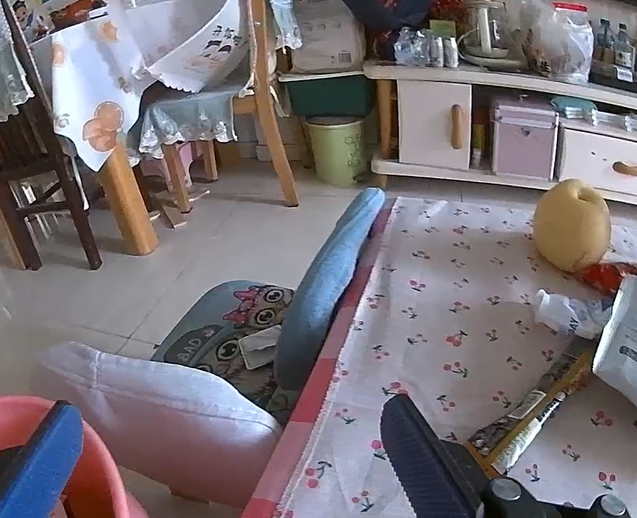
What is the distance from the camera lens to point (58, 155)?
1023 mm

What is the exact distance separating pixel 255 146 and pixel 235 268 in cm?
84.5

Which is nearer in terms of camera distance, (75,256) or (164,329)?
(164,329)

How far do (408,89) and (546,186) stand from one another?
0.540m

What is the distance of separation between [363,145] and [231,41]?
590 millimetres

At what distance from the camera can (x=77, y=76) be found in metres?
0.917

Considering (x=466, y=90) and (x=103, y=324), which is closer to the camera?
(x=103, y=324)

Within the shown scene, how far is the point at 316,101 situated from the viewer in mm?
1403

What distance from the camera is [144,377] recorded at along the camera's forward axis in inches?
10.21

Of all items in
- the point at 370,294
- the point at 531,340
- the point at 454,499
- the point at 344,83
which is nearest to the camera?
the point at 454,499

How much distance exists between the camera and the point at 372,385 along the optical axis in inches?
10.30

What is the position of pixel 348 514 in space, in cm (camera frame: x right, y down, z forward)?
(2.1, 13.1, 19.0)

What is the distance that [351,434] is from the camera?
0.232 metres

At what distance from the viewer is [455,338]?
0.289 metres

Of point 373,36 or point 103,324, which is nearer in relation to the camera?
point 103,324

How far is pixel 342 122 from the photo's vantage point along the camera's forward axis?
4.600ft

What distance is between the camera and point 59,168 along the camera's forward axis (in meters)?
1.054

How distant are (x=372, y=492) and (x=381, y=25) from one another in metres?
1.344

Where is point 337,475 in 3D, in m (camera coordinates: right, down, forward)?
(0.015, 0.118, 0.210)

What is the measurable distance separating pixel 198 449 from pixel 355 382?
0.112 meters

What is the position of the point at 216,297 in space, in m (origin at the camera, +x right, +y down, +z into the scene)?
(-0.163, 0.060, 0.654)

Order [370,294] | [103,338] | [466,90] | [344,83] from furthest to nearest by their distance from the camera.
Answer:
1. [344,83]
2. [466,90]
3. [103,338]
4. [370,294]

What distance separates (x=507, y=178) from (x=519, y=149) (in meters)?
0.106
